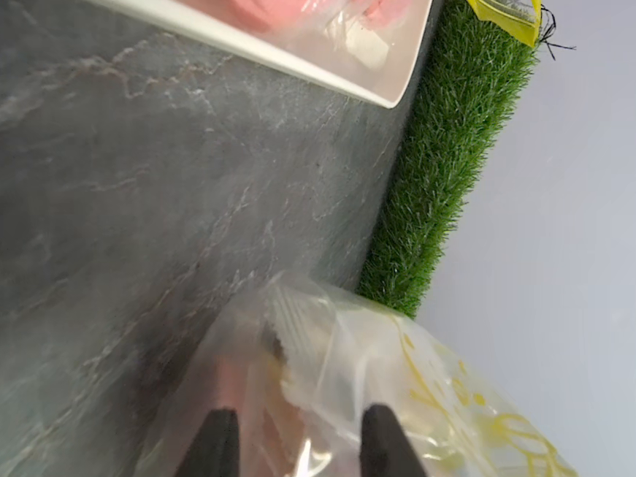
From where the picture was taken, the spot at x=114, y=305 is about 4.8 inches away.
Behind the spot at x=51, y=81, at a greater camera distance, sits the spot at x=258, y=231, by 4.3 inches.
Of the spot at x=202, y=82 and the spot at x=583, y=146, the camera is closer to the spot at x=202, y=82.
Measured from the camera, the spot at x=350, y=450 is 4.1 inches away.
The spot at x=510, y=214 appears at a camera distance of 25.2 inches.
